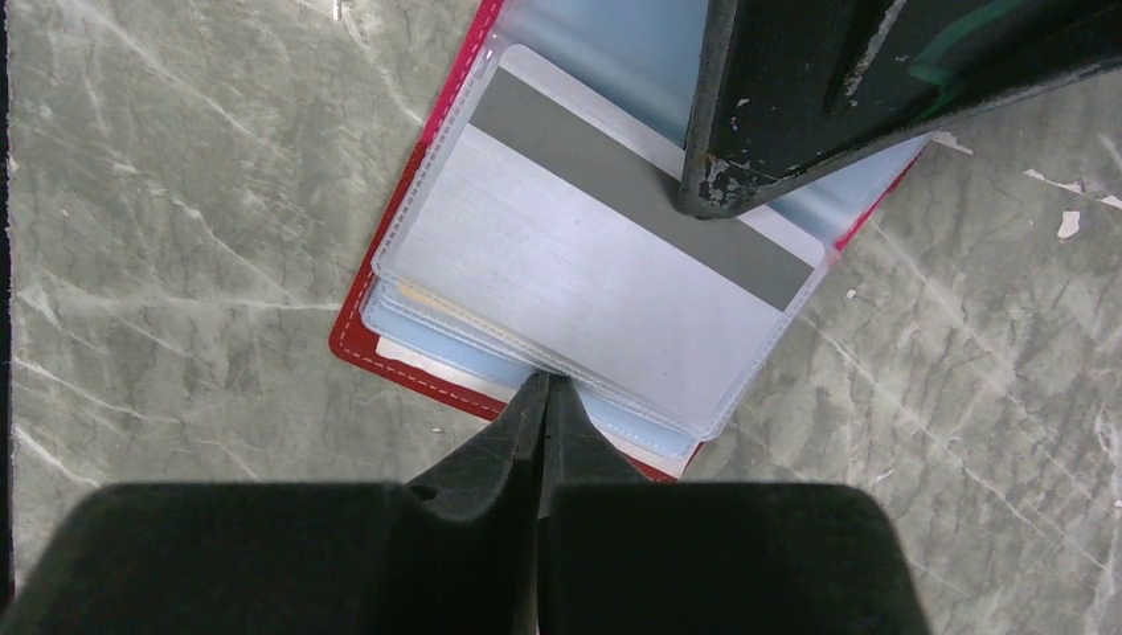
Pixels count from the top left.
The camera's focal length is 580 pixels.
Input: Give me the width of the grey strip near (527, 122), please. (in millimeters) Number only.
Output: 13
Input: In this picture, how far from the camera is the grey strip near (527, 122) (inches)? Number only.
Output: 4.8
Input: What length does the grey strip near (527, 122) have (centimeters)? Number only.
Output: 8.4
